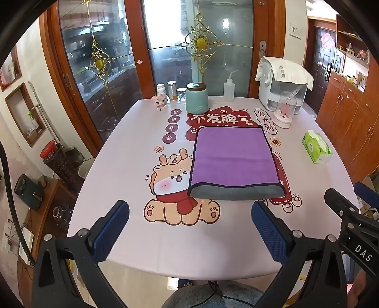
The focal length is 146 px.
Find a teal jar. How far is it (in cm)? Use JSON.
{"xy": [197, 97], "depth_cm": 60.7}
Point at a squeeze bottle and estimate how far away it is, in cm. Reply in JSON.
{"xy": [229, 89], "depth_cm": 70.7}
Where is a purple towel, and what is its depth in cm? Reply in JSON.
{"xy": [233, 157], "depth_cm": 48.2}
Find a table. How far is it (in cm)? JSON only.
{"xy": [132, 151], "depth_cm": 54.5}
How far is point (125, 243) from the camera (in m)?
0.32
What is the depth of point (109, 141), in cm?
60.8
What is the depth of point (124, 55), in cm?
68.2
